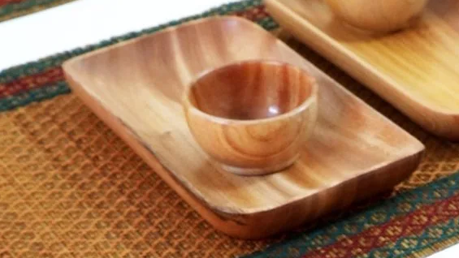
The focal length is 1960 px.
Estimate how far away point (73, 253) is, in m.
1.176
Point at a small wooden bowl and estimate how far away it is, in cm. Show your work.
Pixel: (253, 115)
Edge pixels: (186, 117), (317, 112)
Apparent size = √((317 - 186)² + (117 - 112)²) = 131 px
Actual size ≈ 7.9 cm
Distance = focal length × actual size / apparent size = 1960 × 7.9 / 131 = 118.2 cm
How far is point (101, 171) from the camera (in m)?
1.244
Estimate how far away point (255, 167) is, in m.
1.180
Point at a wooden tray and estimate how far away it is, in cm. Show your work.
Pixel: (201, 181)
Edge pixels: (67, 62), (391, 187)
Apparent size = √((391 - 67)² + (187 - 62)²) = 347 px
Actual size ≈ 21.6 cm
Distance = focal length × actual size / apparent size = 1960 × 21.6 / 347 = 122.0 cm
